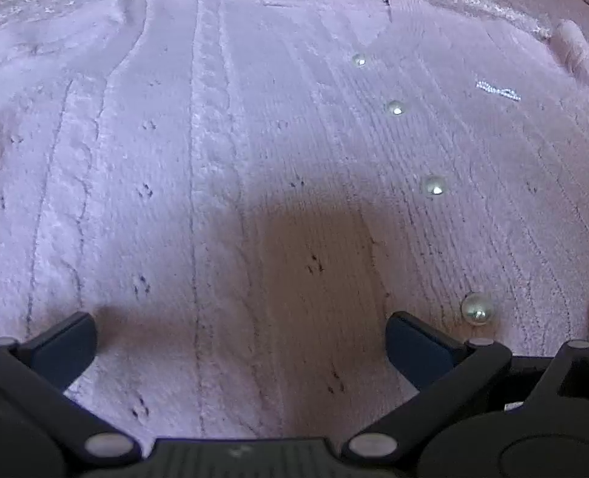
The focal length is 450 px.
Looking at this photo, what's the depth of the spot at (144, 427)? 5.3 inches
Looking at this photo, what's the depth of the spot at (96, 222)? 7.3 inches
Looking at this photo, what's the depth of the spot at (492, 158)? 10.0 inches
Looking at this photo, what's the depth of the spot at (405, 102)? 11.0 inches
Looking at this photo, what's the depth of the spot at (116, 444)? 2.4 inches
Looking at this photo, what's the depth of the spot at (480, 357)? 3.6 inches
